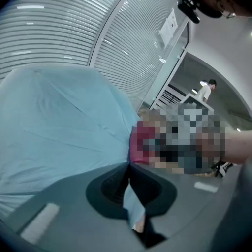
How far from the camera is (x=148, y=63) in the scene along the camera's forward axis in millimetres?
736

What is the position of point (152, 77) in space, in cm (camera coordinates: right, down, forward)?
(44.2, -80.7, 105.2)

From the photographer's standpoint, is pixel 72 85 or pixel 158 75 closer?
pixel 72 85

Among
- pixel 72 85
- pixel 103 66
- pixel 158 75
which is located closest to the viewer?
pixel 72 85

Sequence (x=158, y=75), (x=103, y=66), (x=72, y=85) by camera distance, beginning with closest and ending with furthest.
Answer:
(x=72, y=85)
(x=103, y=66)
(x=158, y=75)

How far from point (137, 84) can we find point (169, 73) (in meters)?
1.420

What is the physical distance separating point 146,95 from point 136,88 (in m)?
0.512

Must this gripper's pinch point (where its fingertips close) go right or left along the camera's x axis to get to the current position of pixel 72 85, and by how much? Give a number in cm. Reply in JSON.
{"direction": "left", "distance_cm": 16.3}

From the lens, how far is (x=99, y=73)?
25.2 centimetres

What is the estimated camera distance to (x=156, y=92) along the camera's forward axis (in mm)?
1801

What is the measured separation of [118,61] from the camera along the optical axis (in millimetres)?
499

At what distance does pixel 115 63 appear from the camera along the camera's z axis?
49.4cm

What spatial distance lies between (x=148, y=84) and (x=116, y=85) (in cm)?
68.1

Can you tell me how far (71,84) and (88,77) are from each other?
2.73 inches

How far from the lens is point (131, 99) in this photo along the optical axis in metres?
1.075

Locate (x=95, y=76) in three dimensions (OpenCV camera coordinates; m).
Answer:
(-0.111, -0.182, 0.231)

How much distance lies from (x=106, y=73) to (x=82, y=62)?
0.218 metres

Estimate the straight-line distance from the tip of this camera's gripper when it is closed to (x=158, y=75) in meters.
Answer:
1.555

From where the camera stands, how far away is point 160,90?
1.898 m

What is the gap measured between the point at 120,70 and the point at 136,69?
0.236 m

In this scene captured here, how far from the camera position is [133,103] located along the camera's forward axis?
1.209 meters

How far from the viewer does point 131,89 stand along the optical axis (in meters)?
0.902

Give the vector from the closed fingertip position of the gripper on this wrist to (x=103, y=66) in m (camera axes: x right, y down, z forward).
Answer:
(-0.173, -0.499, 0.341)

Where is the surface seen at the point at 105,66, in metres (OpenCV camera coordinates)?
(-0.154, -0.454, 0.461)

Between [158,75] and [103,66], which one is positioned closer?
[103,66]
